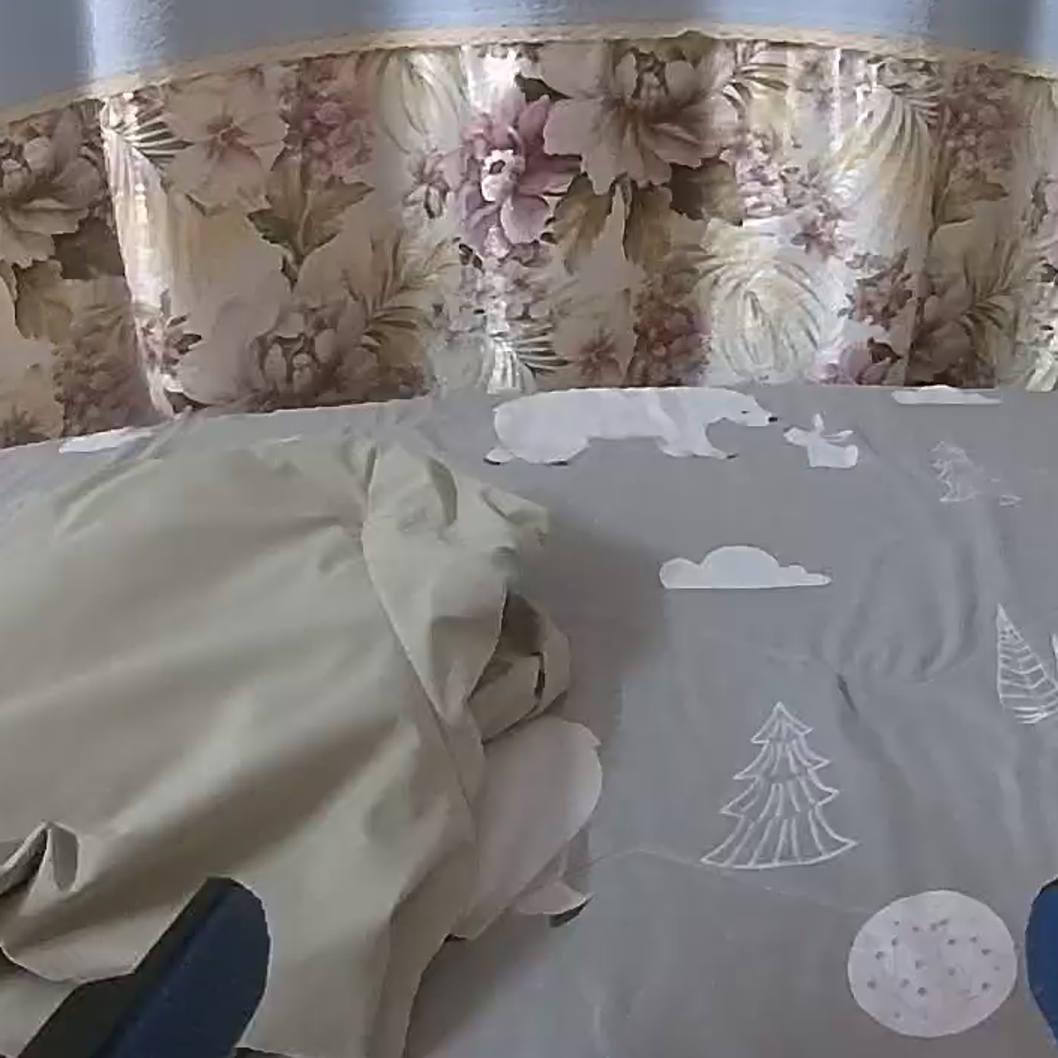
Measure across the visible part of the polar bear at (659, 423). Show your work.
Real span ≈ 17.7 cm
Edge pixels: (494, 429), (773, 419)
Span in the image = sqrt((773 - 494)^2 + (429 - 419)^2) = 279 px
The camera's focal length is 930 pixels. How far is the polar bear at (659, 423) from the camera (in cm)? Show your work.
Depth = focal length * real span / span in the image = 930 * 17.7 / 279 = 59.0 cm
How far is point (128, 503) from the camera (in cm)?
33.5
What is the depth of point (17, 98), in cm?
47.8
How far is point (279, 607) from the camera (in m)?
0.316
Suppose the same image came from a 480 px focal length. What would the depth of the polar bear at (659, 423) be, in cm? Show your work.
Depth = focal length * real span / span in the image = 480 * 17.7 / 279 = 30.5 cm
